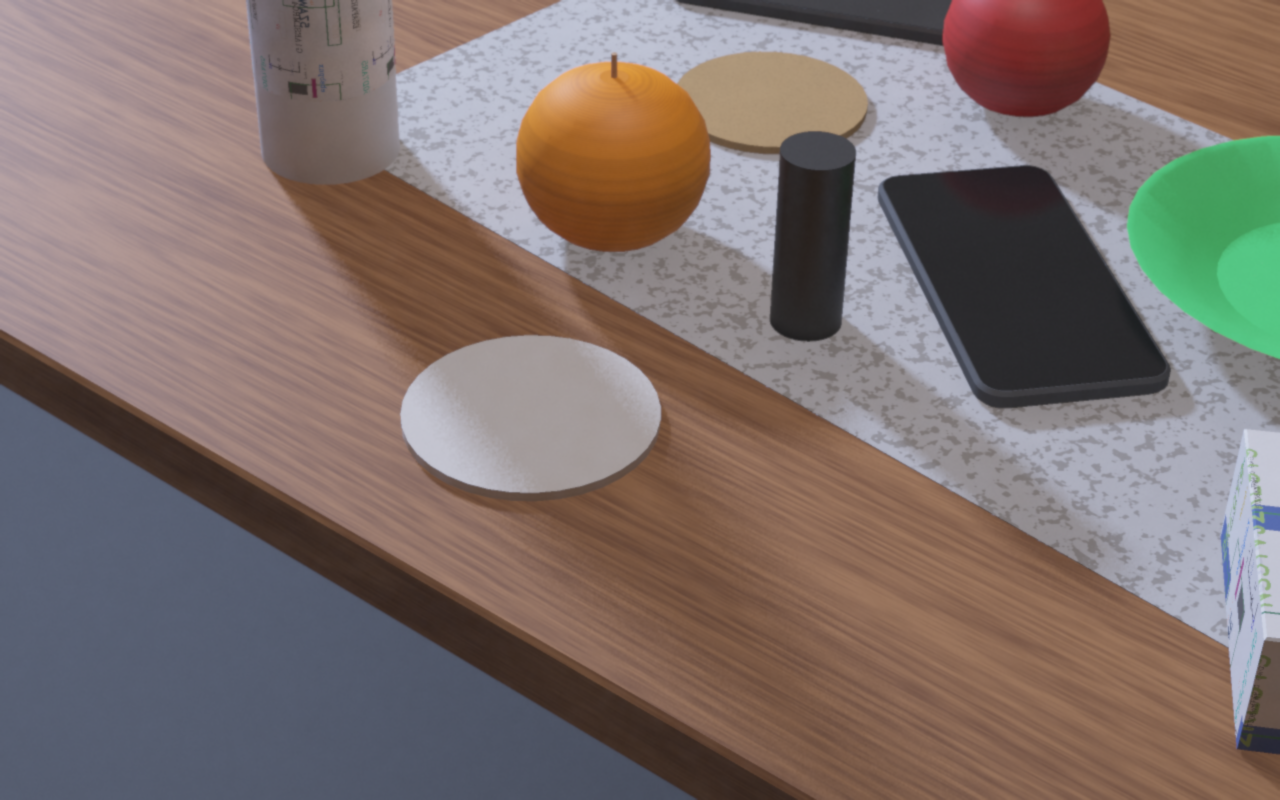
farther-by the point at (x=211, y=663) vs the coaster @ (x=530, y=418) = 84.7 centimeters
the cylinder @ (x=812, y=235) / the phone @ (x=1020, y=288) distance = 9.9 centimeters
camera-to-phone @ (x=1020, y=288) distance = 88.2 centimeters
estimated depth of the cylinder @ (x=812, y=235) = 83.6 centimeters
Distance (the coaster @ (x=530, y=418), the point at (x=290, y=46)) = 20.6 centimeters
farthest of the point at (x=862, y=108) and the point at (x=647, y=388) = the point at (x=862, y=108)
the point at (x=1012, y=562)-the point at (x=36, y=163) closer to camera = the point at (x=1012, y=562)
